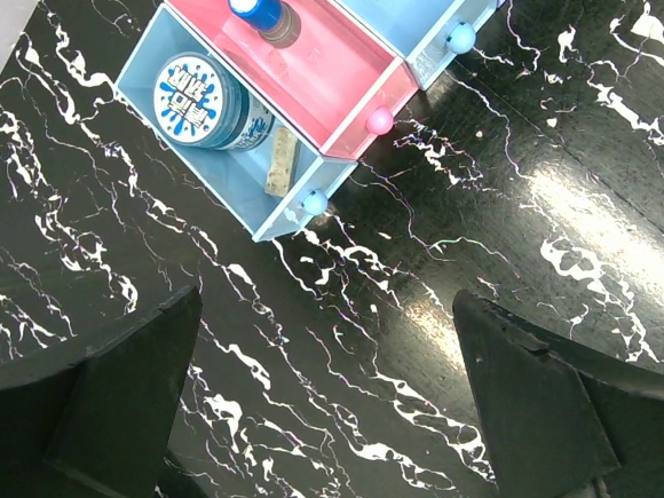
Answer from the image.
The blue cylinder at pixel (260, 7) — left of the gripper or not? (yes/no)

yes

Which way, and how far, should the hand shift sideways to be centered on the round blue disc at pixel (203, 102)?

Should be 8.8 centimeters left.

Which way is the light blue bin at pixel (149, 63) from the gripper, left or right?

Confirmed: left.

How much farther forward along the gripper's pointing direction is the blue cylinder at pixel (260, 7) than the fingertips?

23.1 centimeters ahead.

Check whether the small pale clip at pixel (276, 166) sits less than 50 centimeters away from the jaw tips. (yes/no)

yes

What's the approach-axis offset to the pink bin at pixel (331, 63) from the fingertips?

I'd say 24.9 centimeters.

